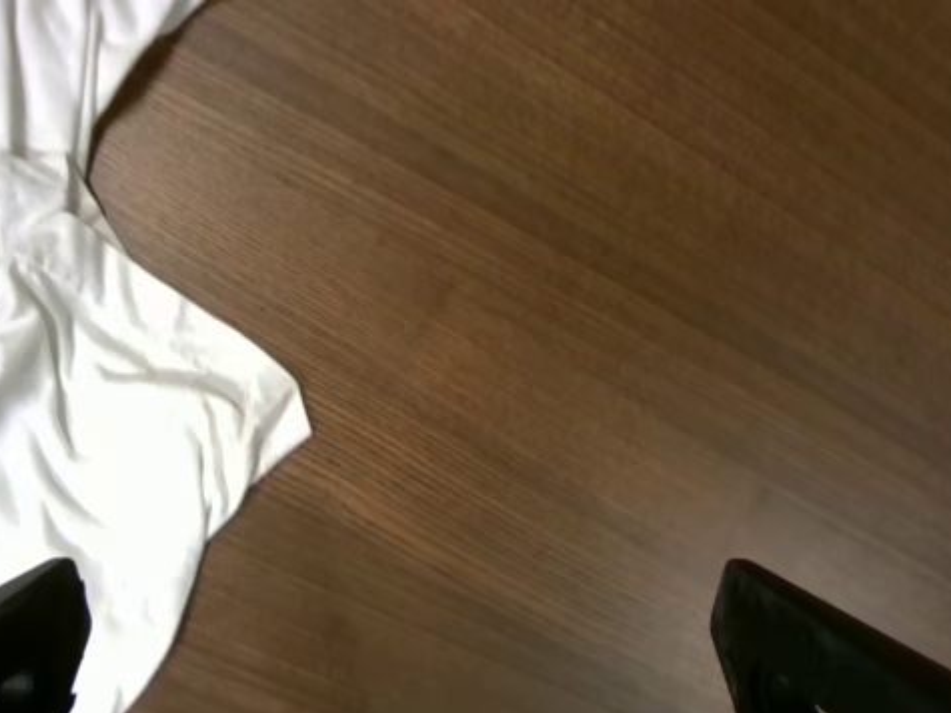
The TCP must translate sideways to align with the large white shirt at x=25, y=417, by 128mm left.
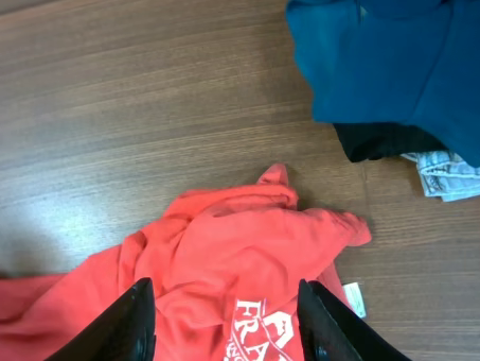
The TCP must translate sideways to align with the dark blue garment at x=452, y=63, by 174mm right.
